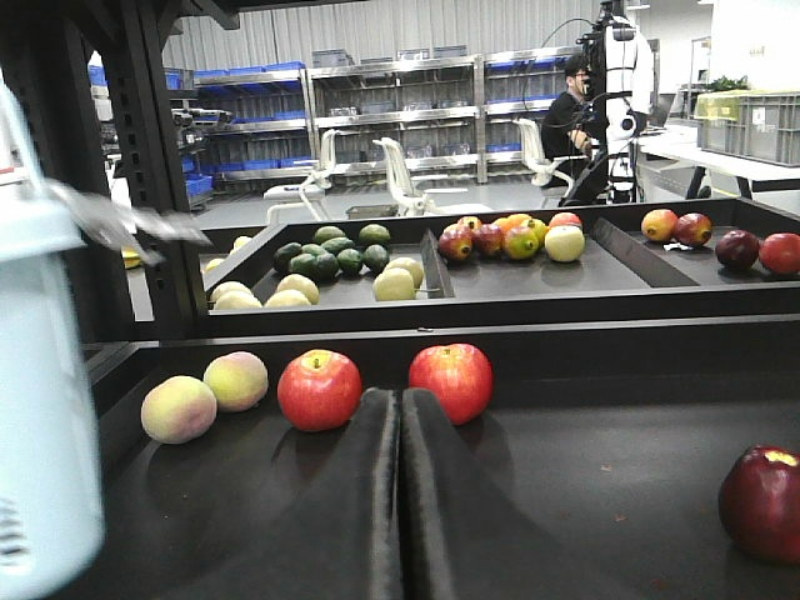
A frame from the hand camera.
Query: After flipping this image so left swaps with right, is the darker apple at pixel (779, 255) on the left or right?
Result: left
Query: Sorting items by how far they are from the camera, farthest first, does the darker apple at pixel (779, 255) come after the red apple at pixel (320, 381)?
Result: no
Query: Turn the picture a quarter turn counterclockwise: would the darker apple at pixel (779, 255) be above or below the red apple at pixel (320, 381)?
Result: above
Query: If you moved straight from the lens to each object at the same pace, which trip, to the red apple at pixel (320, 381) or the darker apple at pixel (779, 255), would be quicker?
Result: the red apple
Query: If each object's y is its pixel distance from the top edge of the image, which is nearer zero, the darker apple at pixel (779, 255) or the red apple at pixel (320, 381)?
Result: the darker apple
